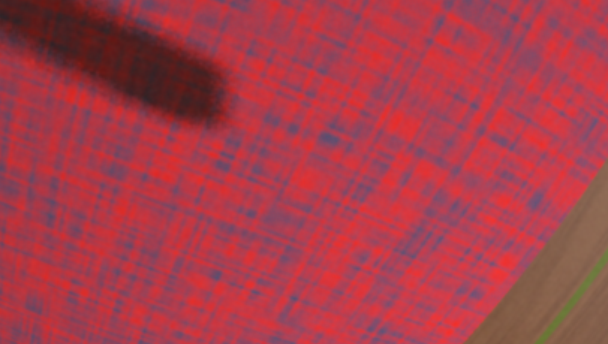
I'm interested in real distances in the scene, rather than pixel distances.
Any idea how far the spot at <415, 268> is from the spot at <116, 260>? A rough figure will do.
The distance is about 9 centimetres.
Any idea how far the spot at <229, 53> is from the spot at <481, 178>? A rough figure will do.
The distance is about 7 centimetres.
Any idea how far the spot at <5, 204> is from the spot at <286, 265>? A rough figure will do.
The distance is about 9 centimetres.
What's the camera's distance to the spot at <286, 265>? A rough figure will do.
It's about 15 centimetres away.
